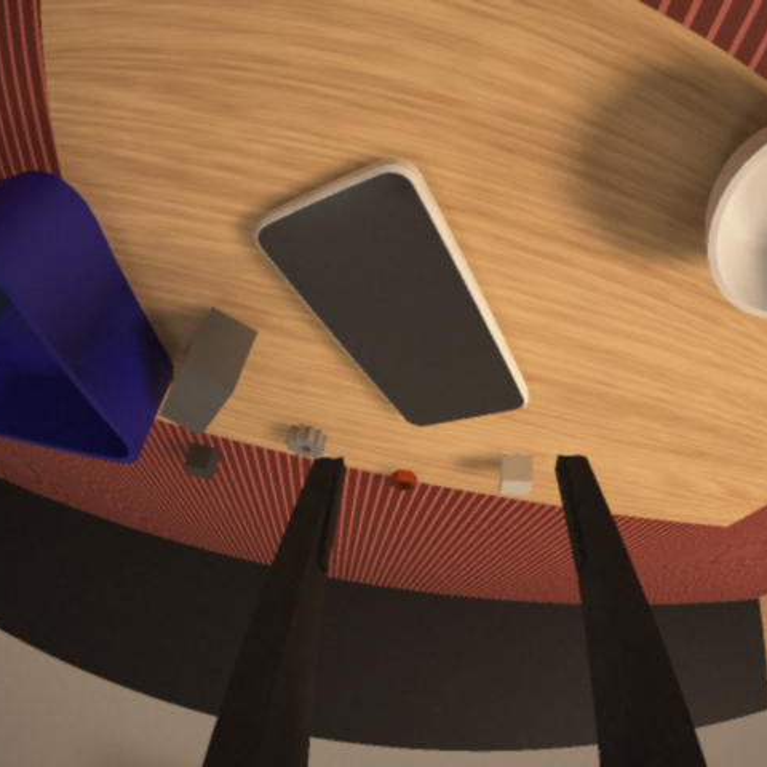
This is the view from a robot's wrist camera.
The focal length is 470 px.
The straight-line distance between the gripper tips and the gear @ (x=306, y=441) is 169 millimetres.
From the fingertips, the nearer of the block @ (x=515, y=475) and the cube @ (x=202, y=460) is the block.
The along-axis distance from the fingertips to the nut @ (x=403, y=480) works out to 120 millimetres.
